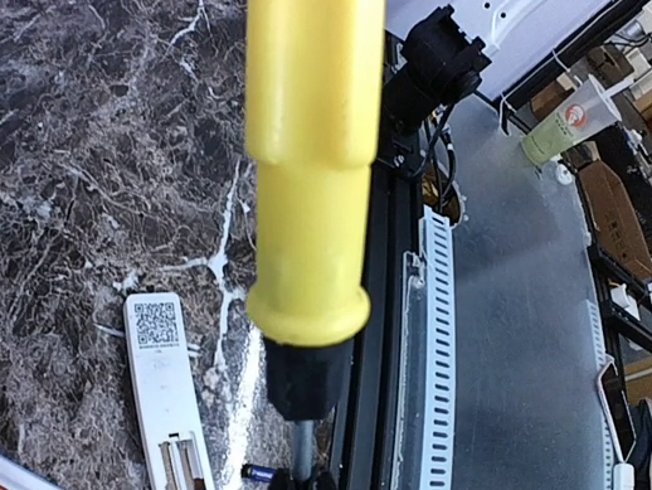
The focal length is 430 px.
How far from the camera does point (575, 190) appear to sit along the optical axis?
0.778 metres

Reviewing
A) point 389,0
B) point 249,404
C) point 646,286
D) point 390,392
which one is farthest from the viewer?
point 646,286

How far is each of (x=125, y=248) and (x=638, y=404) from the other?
36.91 inches

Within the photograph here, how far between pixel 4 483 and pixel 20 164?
21.5 cm

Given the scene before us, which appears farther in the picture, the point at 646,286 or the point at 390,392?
the point at 646,286

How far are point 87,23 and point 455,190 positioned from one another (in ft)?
1.474

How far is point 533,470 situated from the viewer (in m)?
0.387

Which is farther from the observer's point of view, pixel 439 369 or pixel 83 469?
pixel 439 369

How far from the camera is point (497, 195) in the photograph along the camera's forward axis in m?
0.568

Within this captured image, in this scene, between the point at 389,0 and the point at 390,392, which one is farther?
the point at 389,0

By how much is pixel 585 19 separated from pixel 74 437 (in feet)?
2.645

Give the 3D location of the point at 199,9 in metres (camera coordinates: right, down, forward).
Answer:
(-0.139, -0.269, 0.428)

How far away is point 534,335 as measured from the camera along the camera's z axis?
18.97 inches

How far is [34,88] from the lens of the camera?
282mm

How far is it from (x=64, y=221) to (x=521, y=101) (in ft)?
2.350

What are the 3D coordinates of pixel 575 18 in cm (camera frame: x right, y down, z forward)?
(39.9, -35.5, 54.1)

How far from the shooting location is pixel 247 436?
263 millimetres

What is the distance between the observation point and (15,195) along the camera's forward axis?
244 millimetres

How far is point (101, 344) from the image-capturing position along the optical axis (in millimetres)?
240

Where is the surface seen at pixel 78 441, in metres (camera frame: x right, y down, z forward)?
(-0.144, 0.116, 0.206)

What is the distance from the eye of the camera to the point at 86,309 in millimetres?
243

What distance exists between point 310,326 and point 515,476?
0.434 metres

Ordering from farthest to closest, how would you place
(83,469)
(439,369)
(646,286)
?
(646,286)
(439,369)
(83,469)
